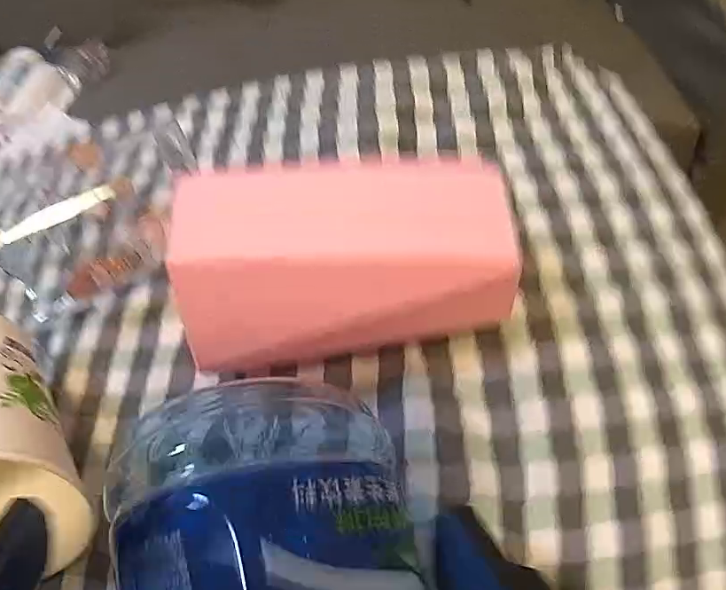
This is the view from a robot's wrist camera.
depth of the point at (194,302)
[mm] 141 mm
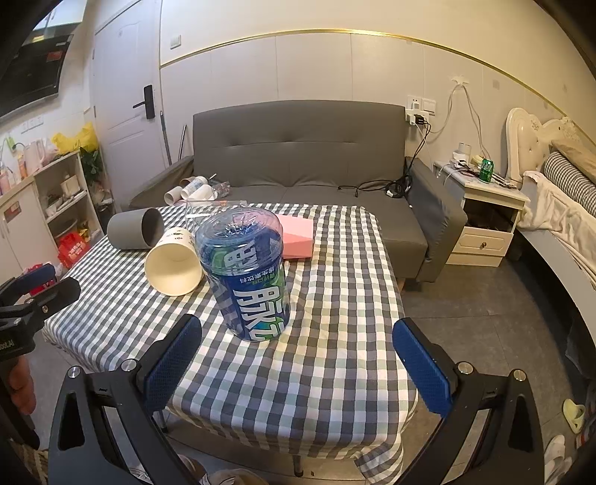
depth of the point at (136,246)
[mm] 327 mm
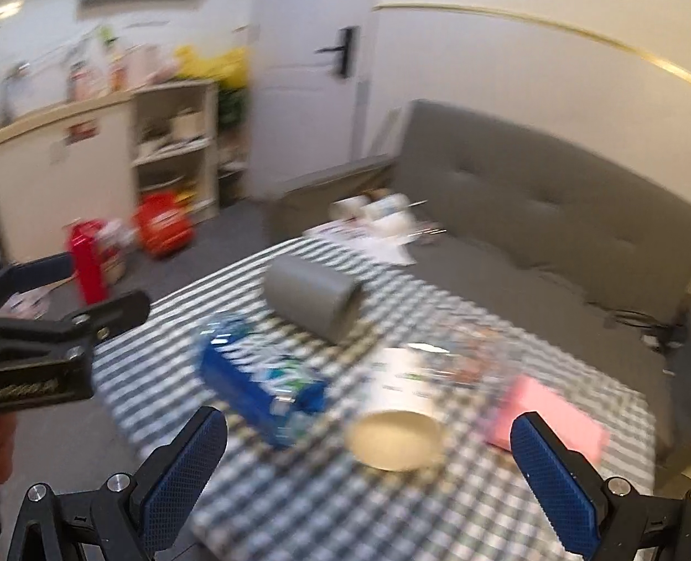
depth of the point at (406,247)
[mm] 1027 mm
